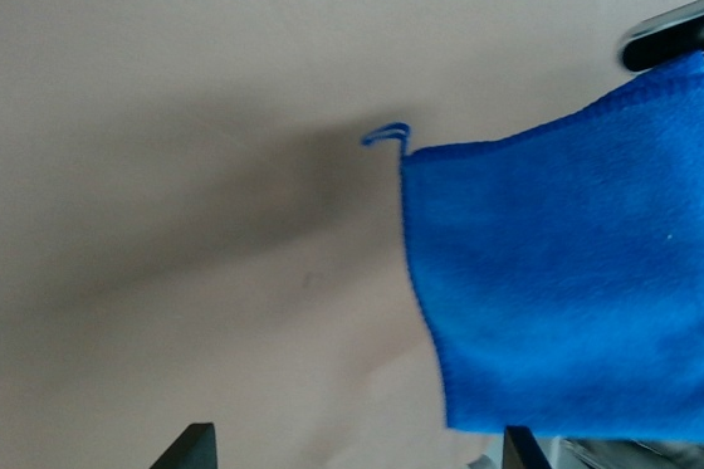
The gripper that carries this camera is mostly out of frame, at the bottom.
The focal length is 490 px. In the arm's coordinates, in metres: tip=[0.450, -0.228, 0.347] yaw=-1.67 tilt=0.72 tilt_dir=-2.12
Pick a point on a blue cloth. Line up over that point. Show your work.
Blue cloth: at (568, 240)
Where the gripper would land: (126, 230)
Gap right in the image ≈ 0.144 m
Gap up in the image ≈ 0.039 m (as if seen from straight overhead; perspective puts the point's pixel below the landing spot)
Image right, in the arm's axes = (cos(yaw), sin(yaw)) = (cos(-1.67), sin(-1.67)) = (-0.099, -0.995)
Image up, in the arm's axes = (-sin(yaw), cos(yaw)) = (0.995, -0.099)
Move = gap right * image right + gap up * image up = 0.144 * (-0.099, -0.995) + 0.039 * (0.995, -0.099) = (0.025, -0.147) m
Target = tip + move = (0.450, -0.228) + (0.025, -0.147) = (0.475, -0.375) m
Length of the move = sqrt(0.025^2 + (-0.147)^2) = 0.149 m
Lined up before the move (within 0.02 m)? 0.149 >= 0.02, so no
